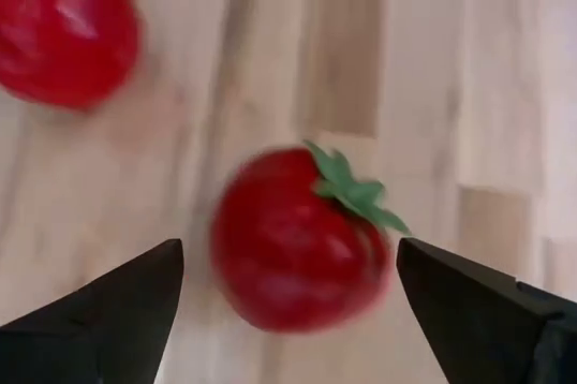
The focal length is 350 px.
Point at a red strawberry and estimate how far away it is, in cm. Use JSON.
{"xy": [298, 254], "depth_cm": 10.8}
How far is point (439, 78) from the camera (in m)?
0.189
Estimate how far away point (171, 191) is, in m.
0.178
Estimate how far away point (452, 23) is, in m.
0.195
